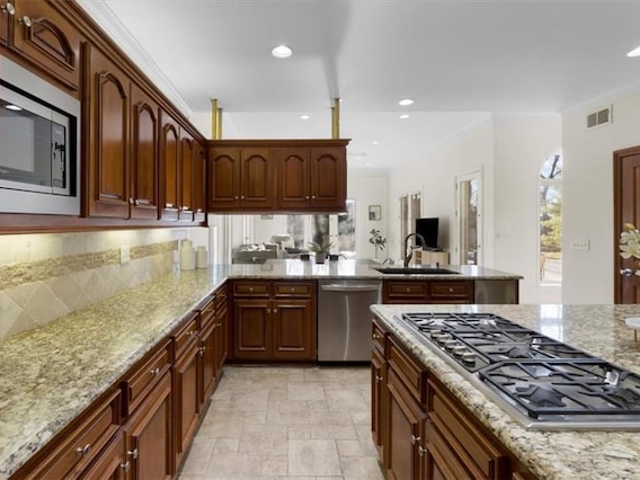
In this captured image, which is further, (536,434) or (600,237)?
(600,237)

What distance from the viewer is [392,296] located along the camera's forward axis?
3.52 m

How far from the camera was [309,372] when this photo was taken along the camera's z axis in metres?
3.48

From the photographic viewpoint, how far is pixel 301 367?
358cm

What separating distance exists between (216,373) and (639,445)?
2.71 metres

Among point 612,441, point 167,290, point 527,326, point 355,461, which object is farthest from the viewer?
point 167,290

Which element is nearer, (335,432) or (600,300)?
(335,432)

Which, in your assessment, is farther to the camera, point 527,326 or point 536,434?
point 527,326

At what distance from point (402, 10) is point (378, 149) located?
579 cm

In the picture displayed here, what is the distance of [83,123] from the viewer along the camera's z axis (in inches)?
57.1

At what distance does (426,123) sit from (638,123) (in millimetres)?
2787

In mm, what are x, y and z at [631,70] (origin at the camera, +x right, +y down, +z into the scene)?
(2772, -1510, 3387)

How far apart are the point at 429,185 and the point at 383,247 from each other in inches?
133

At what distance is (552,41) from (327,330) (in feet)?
9.68

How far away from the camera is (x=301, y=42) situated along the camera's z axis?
270 centimetres

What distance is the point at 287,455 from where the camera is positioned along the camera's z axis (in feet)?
7.27

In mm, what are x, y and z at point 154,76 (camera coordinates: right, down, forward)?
(-1405, -1395, 3148)

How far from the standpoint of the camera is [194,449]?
88.9 inches

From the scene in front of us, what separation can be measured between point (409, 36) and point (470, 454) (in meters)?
2.64

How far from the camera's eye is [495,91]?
383 cm

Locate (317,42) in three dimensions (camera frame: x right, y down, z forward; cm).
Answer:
(-2, -143, 270)

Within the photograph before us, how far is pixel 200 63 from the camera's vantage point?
3034 mm

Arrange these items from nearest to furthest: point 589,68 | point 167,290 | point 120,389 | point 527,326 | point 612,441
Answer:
point 612,441, point 120,389, point 527,326, point 167,290, point 589,68
